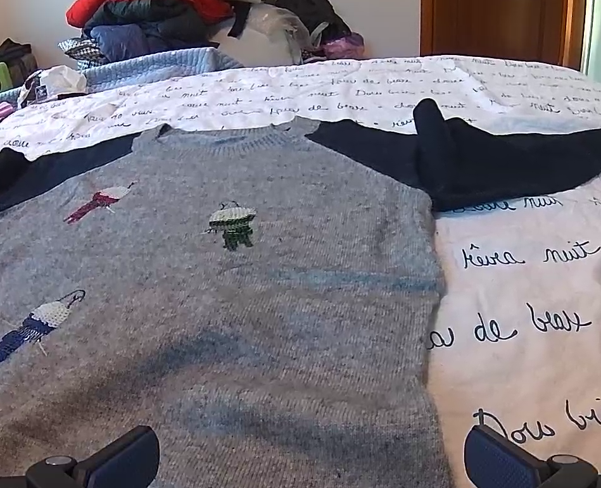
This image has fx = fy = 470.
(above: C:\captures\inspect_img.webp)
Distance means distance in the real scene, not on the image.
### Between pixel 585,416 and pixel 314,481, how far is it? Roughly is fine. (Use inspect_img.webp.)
125 millimetres

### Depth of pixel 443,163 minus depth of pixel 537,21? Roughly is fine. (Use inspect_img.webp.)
-1902 millimetres

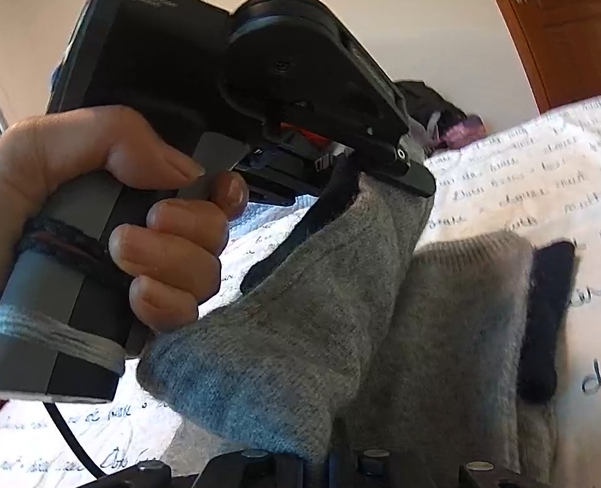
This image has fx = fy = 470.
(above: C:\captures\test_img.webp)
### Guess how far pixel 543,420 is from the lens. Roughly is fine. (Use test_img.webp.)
155 millimetres

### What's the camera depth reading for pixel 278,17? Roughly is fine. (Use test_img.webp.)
140 millimetres

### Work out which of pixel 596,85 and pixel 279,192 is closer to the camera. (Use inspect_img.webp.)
pixel 279,192

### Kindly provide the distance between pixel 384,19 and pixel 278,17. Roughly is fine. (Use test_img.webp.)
2390 millimetres

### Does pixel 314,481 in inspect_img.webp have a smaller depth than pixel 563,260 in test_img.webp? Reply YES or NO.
YES

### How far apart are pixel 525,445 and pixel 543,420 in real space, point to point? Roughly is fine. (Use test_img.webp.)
16 millimetres

